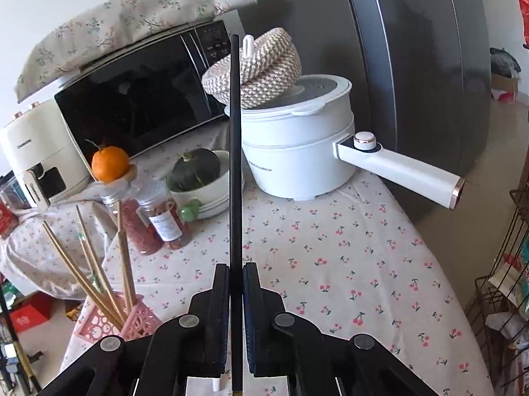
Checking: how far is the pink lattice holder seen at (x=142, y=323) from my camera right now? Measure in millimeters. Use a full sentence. From where the picture was taken, the pink lattice holder seen at (x=142, y=323) is about 253 mm away.
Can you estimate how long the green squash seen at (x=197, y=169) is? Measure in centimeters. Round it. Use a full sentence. Taking its longest dimension, the green squash seen at (x=197, y=169) measures about 11 cm.
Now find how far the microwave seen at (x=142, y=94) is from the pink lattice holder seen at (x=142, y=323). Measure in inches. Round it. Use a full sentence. In the real scene, the pink lattice holder seen at (x=142, y=323) and the microwave seen at (x=142, y=94) are separated by 20 in, point to point.
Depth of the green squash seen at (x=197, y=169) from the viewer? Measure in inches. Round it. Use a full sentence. The estimated depth of the green squash seen at (x=197, y=169) from the camera is 19 in.
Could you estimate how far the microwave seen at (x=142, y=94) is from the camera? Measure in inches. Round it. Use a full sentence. From where the picture was taken, the microwave seen at (x=142, y=94) is about 21 in away.
